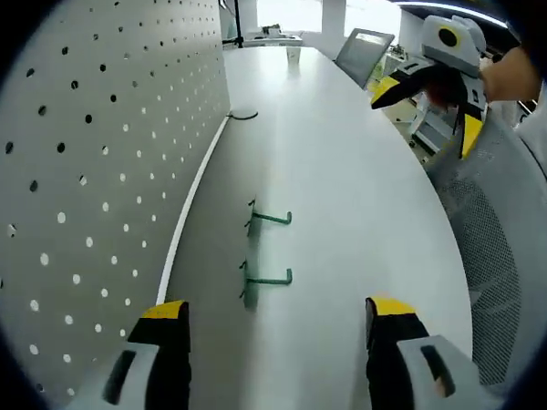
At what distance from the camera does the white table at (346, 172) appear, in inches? 9.7 inches
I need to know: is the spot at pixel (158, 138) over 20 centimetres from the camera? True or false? False
